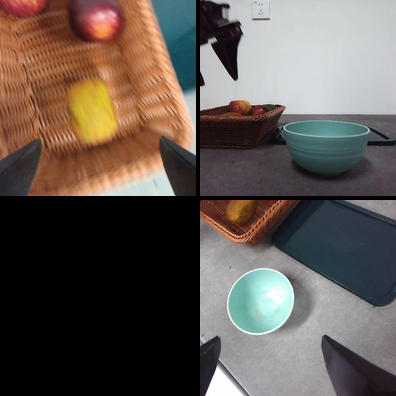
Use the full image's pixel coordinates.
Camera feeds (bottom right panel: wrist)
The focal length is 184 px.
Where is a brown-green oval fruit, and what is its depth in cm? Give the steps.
Pixel: (241, 210)
Edges: (226, 213), (254, 213)
Apparent size = 254 - 226 = 28 px
True size ≈ 6.4 cm
Depth = focal length · true size / apparent size = 184 · 6.4 / 28 = 42.1 cm
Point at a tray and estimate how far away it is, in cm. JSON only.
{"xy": [341, 245], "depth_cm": 36.2}
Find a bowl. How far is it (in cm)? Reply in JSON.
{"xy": [260, 301], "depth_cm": 37.0}
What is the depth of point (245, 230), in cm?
43.5
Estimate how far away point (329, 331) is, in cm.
31.9
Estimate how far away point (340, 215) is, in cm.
38.4
